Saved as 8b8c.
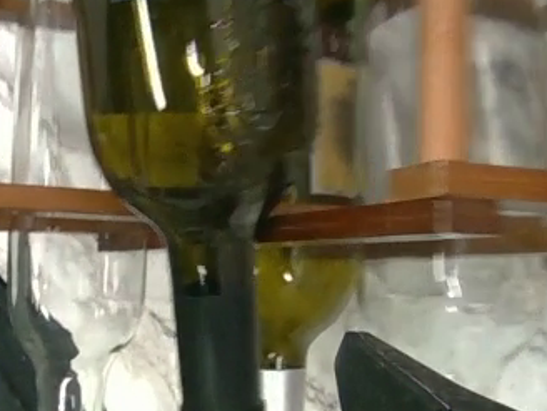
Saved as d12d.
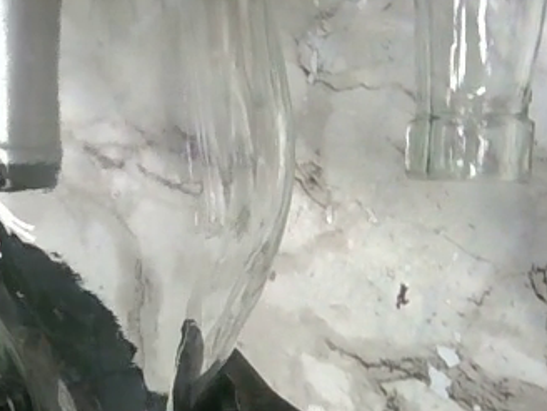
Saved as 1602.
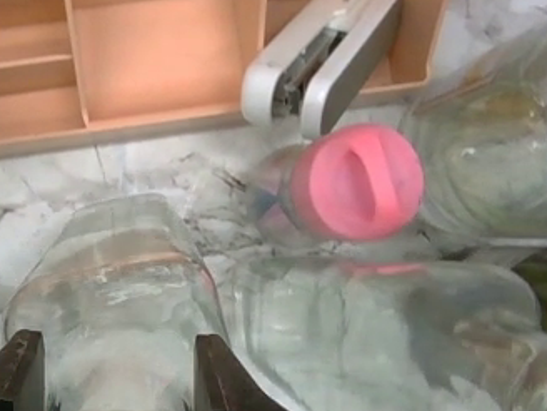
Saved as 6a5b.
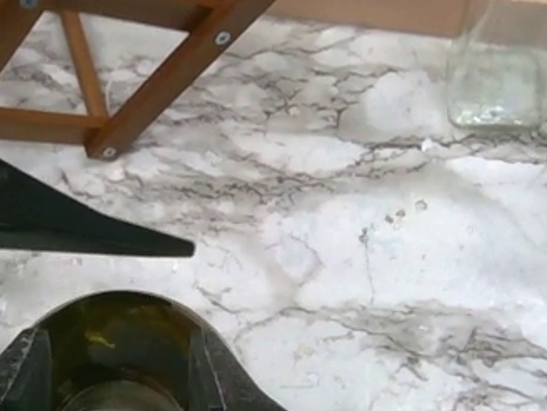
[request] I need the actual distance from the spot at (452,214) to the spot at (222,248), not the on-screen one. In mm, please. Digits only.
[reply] 127
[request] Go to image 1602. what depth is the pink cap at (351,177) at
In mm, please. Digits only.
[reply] 258
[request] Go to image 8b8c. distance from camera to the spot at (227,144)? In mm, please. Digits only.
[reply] 207
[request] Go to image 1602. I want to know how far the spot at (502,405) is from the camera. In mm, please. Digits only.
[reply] 151
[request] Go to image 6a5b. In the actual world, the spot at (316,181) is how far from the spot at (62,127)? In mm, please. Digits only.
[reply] 147
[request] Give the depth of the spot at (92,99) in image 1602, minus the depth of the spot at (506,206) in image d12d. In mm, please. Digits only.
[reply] 78
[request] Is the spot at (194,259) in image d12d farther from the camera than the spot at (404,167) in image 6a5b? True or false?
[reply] false
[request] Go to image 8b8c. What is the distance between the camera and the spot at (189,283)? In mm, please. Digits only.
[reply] 227
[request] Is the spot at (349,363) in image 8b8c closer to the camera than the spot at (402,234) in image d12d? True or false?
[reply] true
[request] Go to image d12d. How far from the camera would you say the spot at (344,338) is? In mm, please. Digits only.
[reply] 287
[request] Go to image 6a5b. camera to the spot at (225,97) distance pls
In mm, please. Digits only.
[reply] 447
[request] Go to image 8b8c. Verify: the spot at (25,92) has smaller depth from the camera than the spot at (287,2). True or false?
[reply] false
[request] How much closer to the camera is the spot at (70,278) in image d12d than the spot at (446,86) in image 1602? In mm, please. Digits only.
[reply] 245
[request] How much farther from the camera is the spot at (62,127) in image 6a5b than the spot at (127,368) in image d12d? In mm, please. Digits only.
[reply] 289
